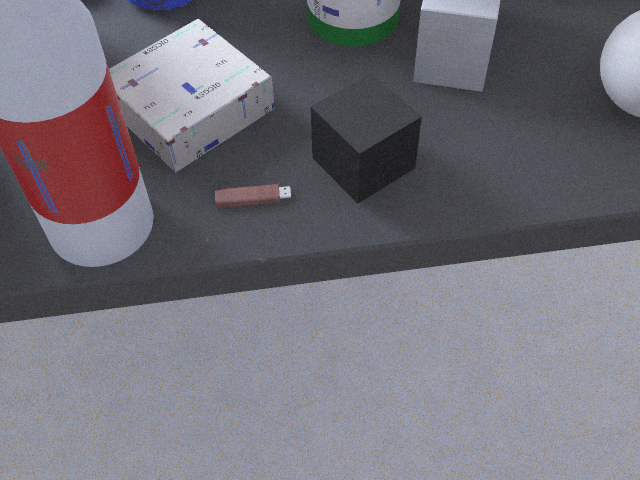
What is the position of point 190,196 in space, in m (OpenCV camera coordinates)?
(-0.076, -0.026, 0.468)

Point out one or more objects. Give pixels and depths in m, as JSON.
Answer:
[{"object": "block", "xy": [365, 137], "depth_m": 0.433}]

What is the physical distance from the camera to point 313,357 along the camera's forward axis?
1.290m

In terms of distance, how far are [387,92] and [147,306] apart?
97.7 centimetres

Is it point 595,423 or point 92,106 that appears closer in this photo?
point 92,106

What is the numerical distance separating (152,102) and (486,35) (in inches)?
8.01

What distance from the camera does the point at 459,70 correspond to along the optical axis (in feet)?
1.648

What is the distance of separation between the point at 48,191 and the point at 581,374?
1.063 metres

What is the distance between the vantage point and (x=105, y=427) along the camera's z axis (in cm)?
122.7

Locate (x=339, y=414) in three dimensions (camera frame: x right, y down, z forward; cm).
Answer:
(3.0, 27.1, 123.3)

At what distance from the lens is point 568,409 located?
123.1 centimetres

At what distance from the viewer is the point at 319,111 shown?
0.445 meters

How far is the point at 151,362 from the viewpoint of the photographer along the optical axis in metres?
1.289

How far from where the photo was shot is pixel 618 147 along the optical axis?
0.484 meters

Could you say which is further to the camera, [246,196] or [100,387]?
[100,387]

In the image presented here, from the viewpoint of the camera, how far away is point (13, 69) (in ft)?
1.063

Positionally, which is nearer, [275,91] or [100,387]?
[275,91]

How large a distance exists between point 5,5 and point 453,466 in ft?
3.360
